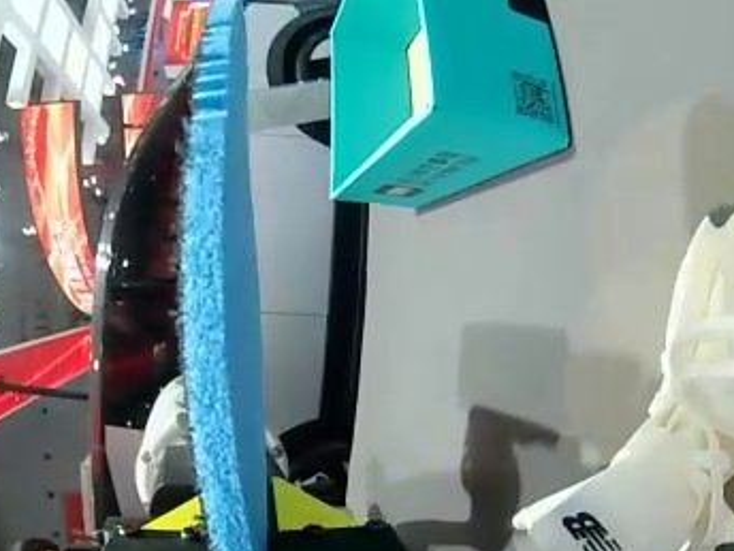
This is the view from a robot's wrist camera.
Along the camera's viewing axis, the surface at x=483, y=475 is 0.457 meters out.
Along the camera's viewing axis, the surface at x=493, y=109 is 0.338 meters out.
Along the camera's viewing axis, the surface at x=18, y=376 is 4.673 meters out.
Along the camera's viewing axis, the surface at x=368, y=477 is 0.828 meters out.
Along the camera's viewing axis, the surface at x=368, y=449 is 0.852 meters out.
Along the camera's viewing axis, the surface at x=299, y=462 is 2.503 meters out.
